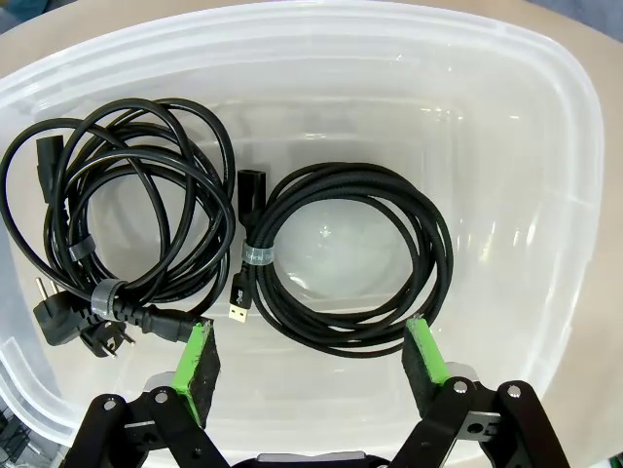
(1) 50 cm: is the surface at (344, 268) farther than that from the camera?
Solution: No.
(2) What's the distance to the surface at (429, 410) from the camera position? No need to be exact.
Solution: The surface at (429, 410) sits about 9 cm away.
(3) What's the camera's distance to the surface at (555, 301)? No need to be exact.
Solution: Estimated at 13 cm.
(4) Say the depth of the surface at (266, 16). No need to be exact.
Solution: Its depth is about 10 cm.
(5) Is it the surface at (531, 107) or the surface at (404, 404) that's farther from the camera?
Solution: My answer is the surface at (404, 404).
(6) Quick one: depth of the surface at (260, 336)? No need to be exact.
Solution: It's about 27 cm away.
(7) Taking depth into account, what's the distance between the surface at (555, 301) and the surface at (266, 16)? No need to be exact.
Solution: Looks like 16 cm.
